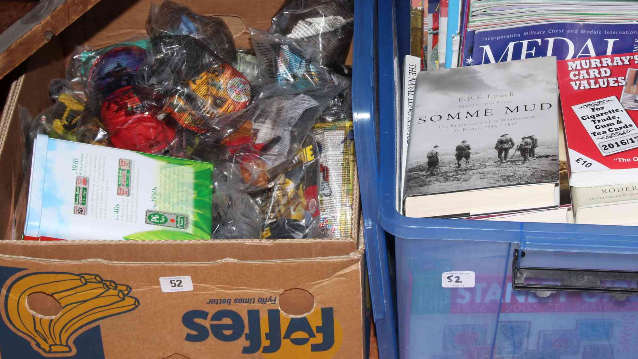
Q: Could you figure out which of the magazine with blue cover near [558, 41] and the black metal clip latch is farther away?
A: The magazine with blue cover.
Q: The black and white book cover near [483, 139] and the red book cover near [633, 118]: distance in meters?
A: 0.16 m.
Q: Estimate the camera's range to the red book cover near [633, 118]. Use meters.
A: 1.19 m.
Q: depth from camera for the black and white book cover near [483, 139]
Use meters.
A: 1.17 m.
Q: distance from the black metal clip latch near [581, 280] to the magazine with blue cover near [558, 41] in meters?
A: 0.29 m.
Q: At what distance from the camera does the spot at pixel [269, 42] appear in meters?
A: 1.38 m.
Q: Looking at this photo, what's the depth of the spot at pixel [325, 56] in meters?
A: 1.39 m.
